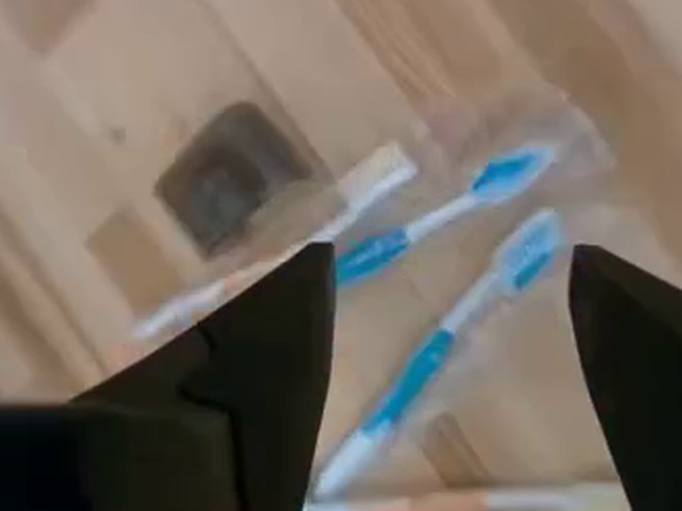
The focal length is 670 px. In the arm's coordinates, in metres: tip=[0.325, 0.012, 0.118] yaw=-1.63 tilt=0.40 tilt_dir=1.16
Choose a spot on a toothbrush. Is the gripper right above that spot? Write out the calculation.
Toothbrush: pixel (524, 254)
Spot straight below the gripper: (563, 131)
Offset right in the image ~ -0.011 m
Offset up in the image ~ -0.046 m
Image right, in the arm's axes = (cos(yaw), sin(yaw)) = (cos(-1.63), sin(-1.63)) = (-0.059, -0.998)
Image up, in the arm's axes = (-sin(yaw), cos(yaw)) = (0.998, -0.059)
Move = offset right * image right + offset up * image up = -0.011 * (-0.059, -0.998) + (-0.046) * (0.998, -0.059) = (-0.045, 0.014) m
Target = tip + move = (0.325, 0.012) + (-0.045, 0.014) = (0.280, 0.026) m
Length of the move = sqrt((-0.045)**2 + 0.014**2) = 0.047 m
Lined up (within 0.02 m)? 0.047 >= 0.02, so no
